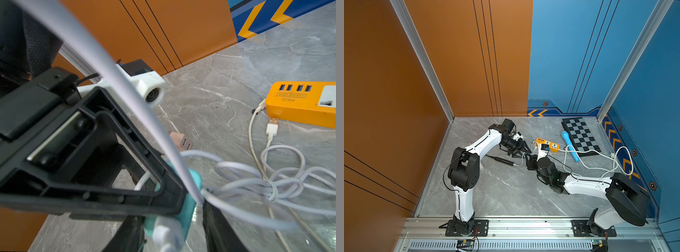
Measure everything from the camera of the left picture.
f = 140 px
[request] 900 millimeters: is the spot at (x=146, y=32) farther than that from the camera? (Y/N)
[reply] N
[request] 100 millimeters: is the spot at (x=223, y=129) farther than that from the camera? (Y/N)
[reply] Y
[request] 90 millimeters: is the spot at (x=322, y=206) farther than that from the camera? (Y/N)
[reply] Y
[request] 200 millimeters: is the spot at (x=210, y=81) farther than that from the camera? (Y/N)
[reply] Y
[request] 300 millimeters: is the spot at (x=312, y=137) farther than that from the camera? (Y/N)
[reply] N
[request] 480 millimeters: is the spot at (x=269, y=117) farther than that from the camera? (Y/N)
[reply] N
